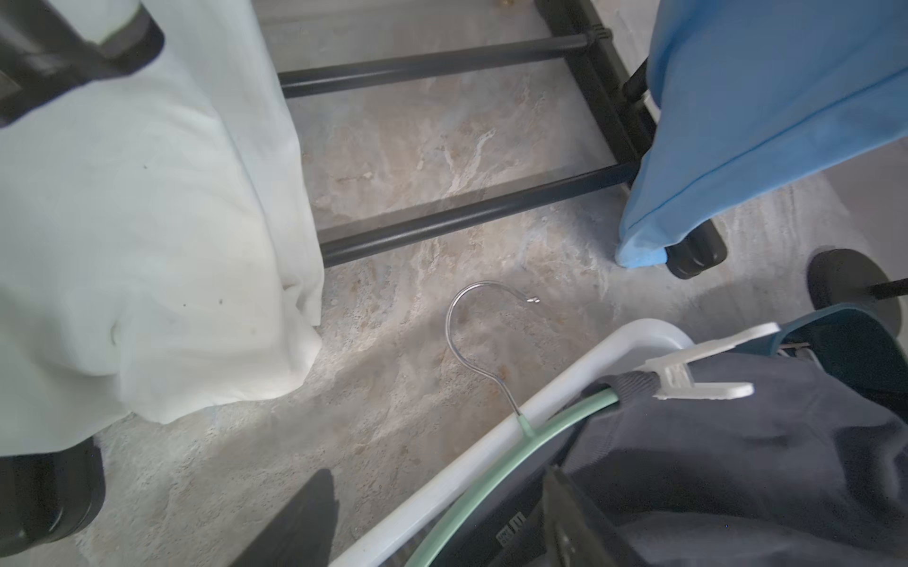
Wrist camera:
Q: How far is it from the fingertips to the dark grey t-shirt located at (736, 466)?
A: roughly 191 millimeters
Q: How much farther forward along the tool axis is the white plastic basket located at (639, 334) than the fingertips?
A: roughly 102 millimeters
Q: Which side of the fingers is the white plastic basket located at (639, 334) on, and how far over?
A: 122 millimeters right
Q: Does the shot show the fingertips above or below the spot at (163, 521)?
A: above
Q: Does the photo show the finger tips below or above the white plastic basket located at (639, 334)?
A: below
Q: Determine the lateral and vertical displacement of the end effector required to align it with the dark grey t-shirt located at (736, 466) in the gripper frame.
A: 167 millimeters right, 72 millimeters down
